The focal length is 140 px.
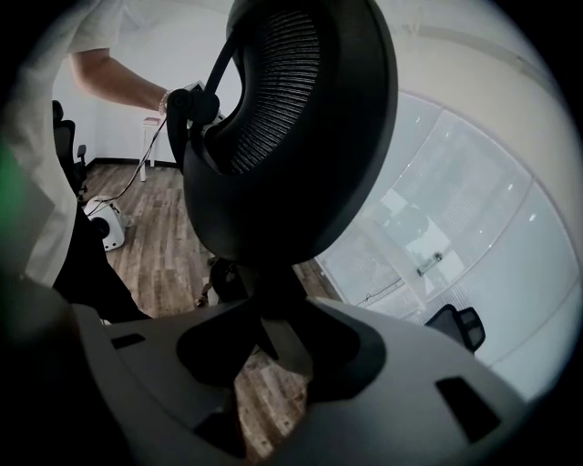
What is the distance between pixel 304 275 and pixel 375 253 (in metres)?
0.80

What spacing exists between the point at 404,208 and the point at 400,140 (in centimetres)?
73.8

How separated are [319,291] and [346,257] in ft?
1.62

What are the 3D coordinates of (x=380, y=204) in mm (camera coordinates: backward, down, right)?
(-1281, -290, 962)

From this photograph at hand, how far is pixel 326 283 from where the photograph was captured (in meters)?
1.58

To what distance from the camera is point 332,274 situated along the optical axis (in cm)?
154.6

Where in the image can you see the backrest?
(291, 136)

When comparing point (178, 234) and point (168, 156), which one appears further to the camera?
point (168, 156)

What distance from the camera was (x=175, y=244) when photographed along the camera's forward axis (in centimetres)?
104.7

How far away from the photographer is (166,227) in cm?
109.1

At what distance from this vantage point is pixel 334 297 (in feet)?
4.85

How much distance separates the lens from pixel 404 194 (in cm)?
108.9

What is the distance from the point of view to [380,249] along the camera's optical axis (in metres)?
1.16

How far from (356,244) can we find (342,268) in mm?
323

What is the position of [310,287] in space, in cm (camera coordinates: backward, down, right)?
(-145.6, 61.4, 23.7)

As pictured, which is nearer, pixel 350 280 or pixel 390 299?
pixel 390 299

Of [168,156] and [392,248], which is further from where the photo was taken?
[168,156]

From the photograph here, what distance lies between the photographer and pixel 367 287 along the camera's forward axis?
1.19 meters
